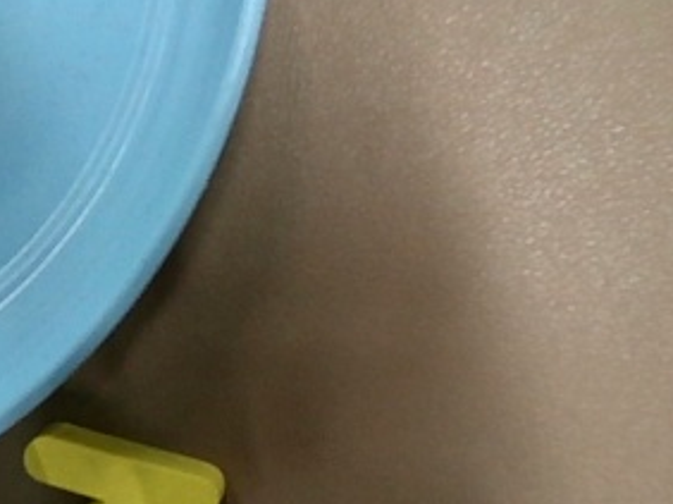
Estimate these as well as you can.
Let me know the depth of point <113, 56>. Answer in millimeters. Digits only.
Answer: 147
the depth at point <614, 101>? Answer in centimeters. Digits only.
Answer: 15.3
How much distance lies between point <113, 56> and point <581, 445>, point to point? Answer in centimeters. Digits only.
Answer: 9.9
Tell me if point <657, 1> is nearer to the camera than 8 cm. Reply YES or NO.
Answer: NO
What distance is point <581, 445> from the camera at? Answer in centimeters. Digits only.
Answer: 15.8
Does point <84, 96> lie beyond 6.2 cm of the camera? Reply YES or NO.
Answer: YES
